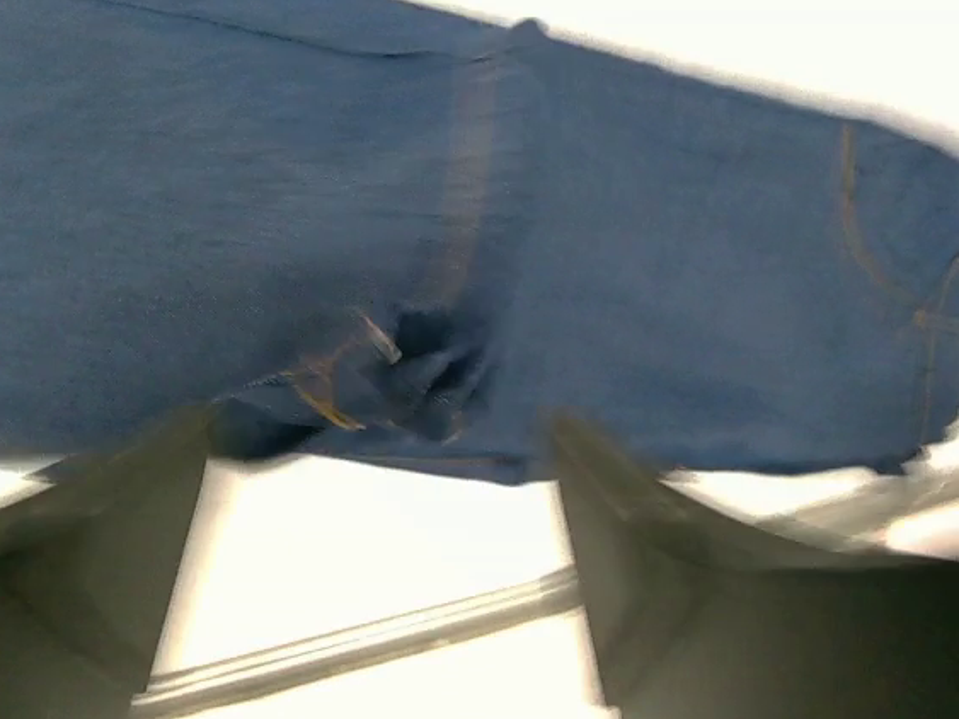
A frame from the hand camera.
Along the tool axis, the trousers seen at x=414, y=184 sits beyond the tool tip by 0.162 m.
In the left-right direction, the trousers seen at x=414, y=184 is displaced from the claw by 0.010 m right.
